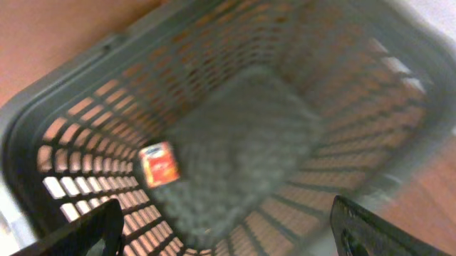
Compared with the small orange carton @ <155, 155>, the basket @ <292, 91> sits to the right in the photo.
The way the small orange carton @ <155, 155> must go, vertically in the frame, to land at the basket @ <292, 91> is up.
